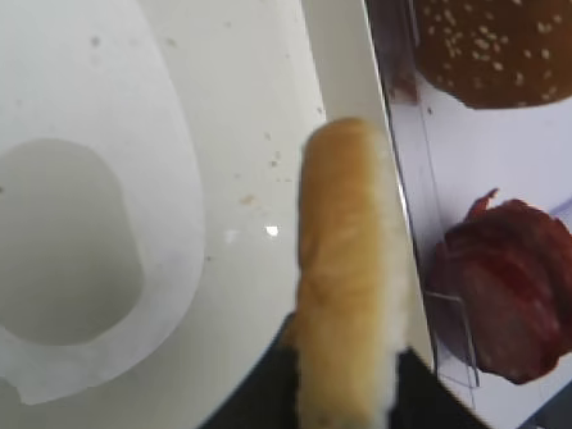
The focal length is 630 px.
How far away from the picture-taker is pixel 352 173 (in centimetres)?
9.2

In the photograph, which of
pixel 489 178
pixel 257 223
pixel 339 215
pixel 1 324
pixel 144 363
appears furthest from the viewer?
pixel 489 178

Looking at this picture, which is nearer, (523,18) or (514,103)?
(523,18)

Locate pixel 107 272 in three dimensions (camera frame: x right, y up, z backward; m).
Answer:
(-0.053, -0.017, -0.192)

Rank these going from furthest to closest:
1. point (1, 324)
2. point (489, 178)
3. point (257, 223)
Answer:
point (489, 178) > point (257, 223) > point (1, 324)

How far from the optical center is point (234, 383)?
22.1 centimetres

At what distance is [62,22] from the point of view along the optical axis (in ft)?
0.594

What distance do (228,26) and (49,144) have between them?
0.070 metres

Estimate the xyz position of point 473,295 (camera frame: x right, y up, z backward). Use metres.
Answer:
(0.072, -0.031, -0.235)

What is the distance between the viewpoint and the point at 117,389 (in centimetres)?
19.7

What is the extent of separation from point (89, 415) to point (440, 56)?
0.161m

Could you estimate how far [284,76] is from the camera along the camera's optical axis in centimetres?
22.4

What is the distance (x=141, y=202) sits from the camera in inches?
7.76

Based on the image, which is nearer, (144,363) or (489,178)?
(144,363)

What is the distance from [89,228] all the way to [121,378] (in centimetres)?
4.7

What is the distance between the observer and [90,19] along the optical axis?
186 millimetres

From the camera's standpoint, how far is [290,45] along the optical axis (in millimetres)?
225

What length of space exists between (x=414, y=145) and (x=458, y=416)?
0.158 meters

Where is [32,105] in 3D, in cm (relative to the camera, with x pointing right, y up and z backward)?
(-6.9, 3.0, -17.8)

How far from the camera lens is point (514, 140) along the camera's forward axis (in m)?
0.306

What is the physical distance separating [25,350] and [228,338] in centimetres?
6.4

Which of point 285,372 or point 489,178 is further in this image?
point 489,178
